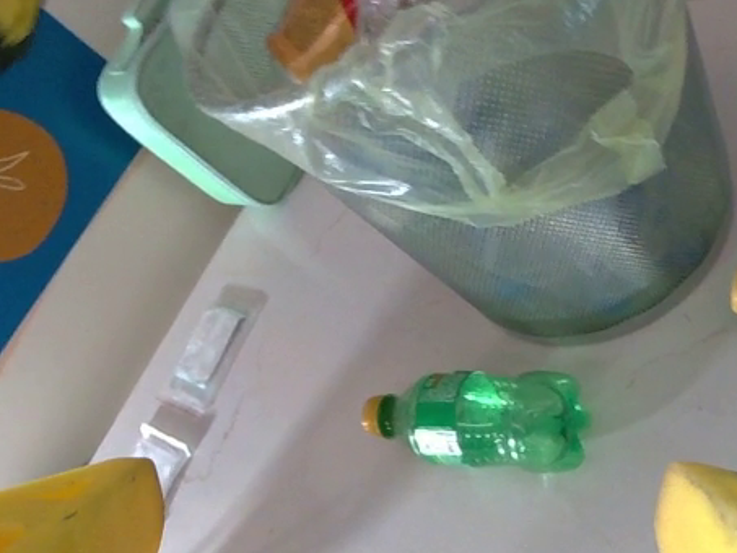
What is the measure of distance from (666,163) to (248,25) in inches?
10.35

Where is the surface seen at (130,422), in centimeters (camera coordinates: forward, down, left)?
(72.9, 16.3, 26.5)

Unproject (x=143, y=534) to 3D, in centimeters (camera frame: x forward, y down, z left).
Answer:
(9.2, 3.6, 3.2)

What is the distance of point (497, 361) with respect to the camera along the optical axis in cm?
47.4

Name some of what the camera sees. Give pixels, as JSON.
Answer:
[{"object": "mint-green box", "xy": [194, 117]}]

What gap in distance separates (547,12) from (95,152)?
0.65 metres

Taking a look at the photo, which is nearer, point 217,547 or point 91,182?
point 217,547

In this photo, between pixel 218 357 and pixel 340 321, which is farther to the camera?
pixel 218 357

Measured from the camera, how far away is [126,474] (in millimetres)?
87

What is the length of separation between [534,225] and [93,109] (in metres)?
0.60

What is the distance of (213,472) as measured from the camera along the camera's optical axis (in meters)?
0.60

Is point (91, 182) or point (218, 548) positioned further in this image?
point (91, 182)

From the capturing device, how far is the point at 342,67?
23.6 centimetres

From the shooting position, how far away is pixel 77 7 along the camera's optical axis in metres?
0.71

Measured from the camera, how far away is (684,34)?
285 mm

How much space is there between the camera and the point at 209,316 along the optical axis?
72.8 centimetres

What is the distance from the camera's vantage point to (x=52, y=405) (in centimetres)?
76.4

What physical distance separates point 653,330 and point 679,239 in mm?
69
